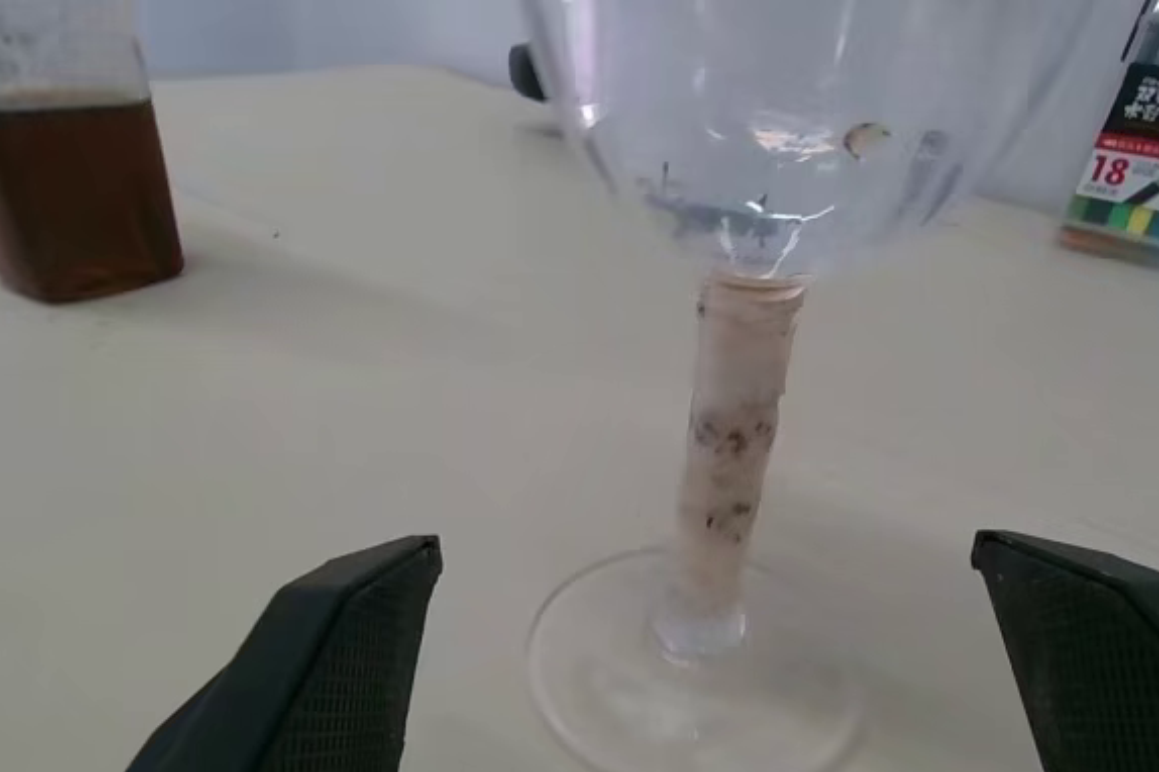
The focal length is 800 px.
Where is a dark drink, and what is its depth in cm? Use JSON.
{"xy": [85, 227], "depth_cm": 28.2}
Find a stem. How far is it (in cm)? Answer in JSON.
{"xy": [746, 314], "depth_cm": 12.0}
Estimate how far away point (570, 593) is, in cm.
18.9
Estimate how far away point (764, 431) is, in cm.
13.7
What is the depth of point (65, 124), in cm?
26.5
